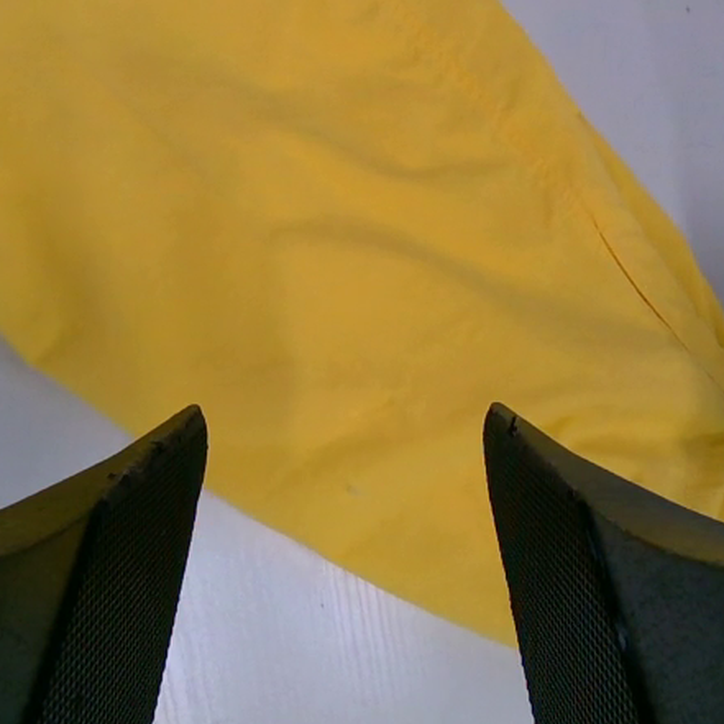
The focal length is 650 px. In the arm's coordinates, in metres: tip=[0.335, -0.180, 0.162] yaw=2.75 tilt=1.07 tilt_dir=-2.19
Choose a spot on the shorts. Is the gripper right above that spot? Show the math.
Shorts: at (312, 224)
Going straight down, the gripper lands at: (214, 427)
Error right in the picture ≈ 0.041 m
Error up in the picture ≈ 0.093 m
Picture right, in the arm's axes = (cos(yaw), sin(yaw)) = (cos(2.75), sin(2.75)) = (-0.924, 0.382)
Picture up, in the arm's axes = (-sin(yaw), cos(yaw)) = (-0.382, -0.924)
Move = error right × picture right + error up × picture up = 0.041 × (-0.924, 0.382) + 0.093 × (-0.382, -0.924) = (-0.073, -0.070) m
Goal = tip + move = (0.335, -0.180) + (-0.073, -0.070) = (0.262, -0.250) m
Length of the move = √((-0.073)² + (-0.070)²) = 0.101 m
Lined up (within 0.02 m)? 0.101 ≥ 0.02, so no
